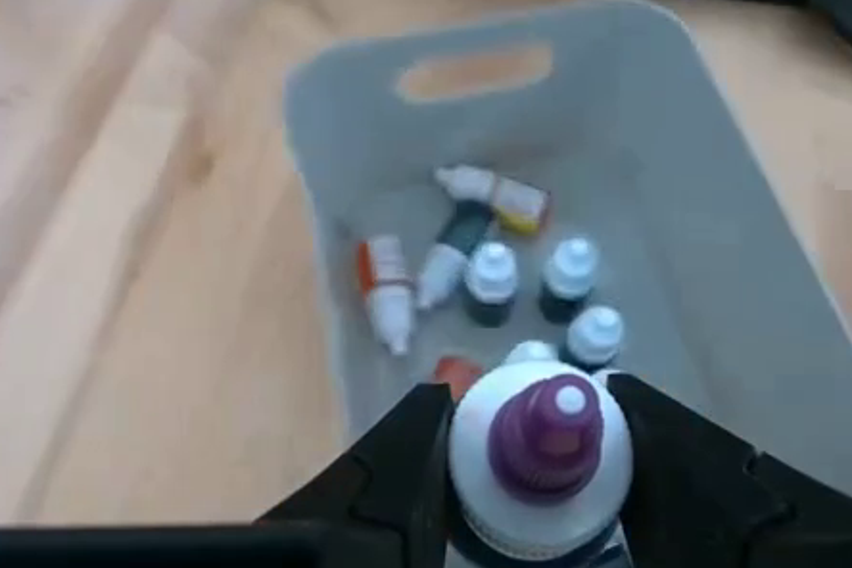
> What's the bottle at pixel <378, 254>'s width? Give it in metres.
0.018 m.
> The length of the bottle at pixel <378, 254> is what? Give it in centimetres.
4.8 cm.
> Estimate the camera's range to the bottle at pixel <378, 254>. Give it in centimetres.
24.4 cm.
